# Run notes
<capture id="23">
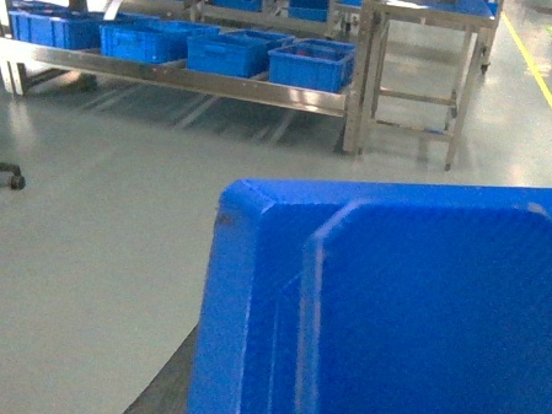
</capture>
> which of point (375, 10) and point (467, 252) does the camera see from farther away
Point (375, 10).
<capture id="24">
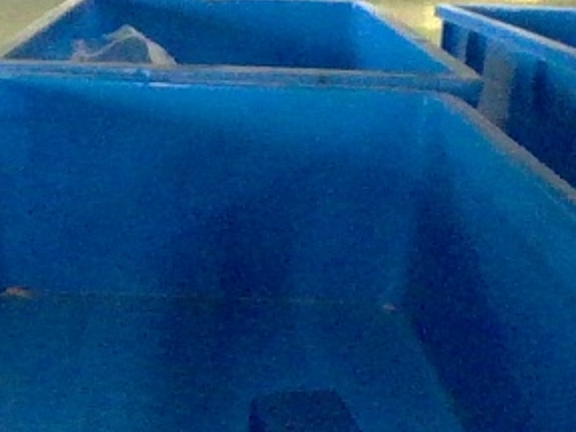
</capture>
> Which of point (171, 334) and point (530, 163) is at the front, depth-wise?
Point (530, 163).
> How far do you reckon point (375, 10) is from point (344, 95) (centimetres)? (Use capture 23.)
About 40 cm.
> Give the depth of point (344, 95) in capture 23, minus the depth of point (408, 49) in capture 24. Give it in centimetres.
156 cm.
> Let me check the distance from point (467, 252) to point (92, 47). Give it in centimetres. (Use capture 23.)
About 288 cm.
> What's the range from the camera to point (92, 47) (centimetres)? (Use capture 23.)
About 264 cm.
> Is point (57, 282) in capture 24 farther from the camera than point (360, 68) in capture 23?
No.
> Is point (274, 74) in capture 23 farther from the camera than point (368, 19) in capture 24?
Yes.
